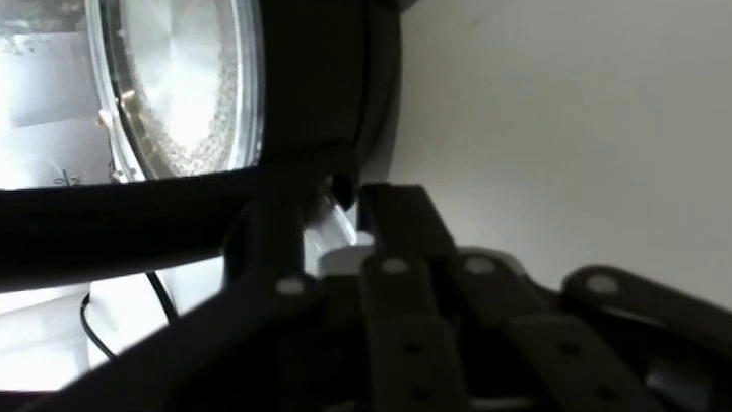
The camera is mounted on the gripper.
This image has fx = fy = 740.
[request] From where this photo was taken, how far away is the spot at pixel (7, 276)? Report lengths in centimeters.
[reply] 17.3
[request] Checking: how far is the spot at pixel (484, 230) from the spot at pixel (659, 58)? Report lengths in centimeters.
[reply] 7.3
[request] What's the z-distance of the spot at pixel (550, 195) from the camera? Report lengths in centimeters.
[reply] 19.9
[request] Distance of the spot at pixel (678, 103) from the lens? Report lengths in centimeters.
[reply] 16.6
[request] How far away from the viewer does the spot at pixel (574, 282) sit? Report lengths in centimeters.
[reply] 13.0
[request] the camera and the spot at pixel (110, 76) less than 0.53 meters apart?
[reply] Yes
